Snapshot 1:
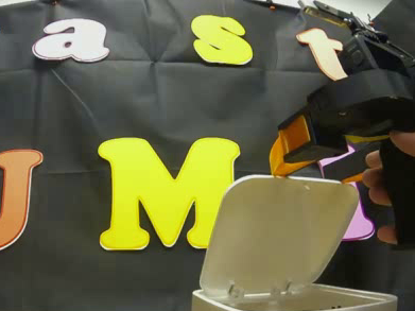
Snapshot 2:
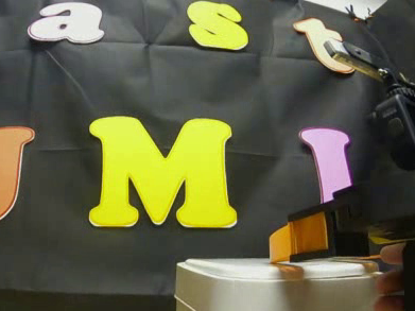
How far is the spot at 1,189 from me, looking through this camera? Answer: about 0.622 meters
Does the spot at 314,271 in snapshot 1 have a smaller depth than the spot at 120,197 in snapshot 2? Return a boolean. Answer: true
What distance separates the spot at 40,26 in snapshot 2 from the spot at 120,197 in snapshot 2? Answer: about 0.611 meters
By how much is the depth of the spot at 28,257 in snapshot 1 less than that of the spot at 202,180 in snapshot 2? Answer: 0.183 meters
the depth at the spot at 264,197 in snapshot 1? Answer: about 0.358 meters
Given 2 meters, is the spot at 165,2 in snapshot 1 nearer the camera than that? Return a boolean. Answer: true
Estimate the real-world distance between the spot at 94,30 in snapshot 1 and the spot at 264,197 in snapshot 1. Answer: about 0.810 meters
